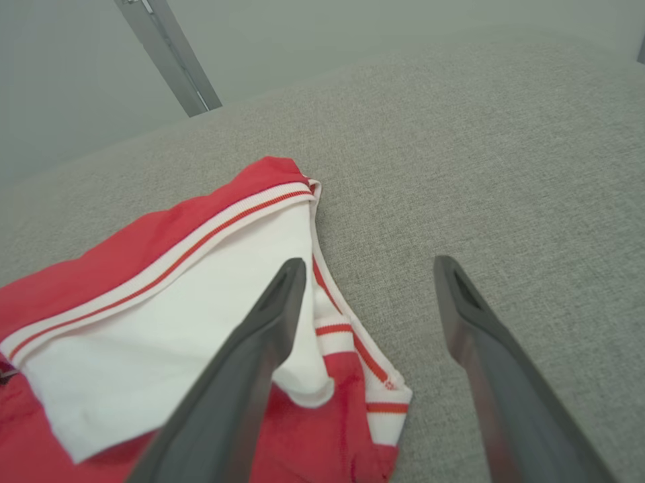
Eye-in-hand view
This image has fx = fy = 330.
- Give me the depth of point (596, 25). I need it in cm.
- 62.2 cm
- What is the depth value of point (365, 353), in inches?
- 5.4 in
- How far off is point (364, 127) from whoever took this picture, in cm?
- 25.4 cm
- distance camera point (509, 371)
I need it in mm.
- 64 mm
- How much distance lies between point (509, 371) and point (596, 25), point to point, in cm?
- 91.8 cm
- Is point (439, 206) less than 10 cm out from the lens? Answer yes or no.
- no
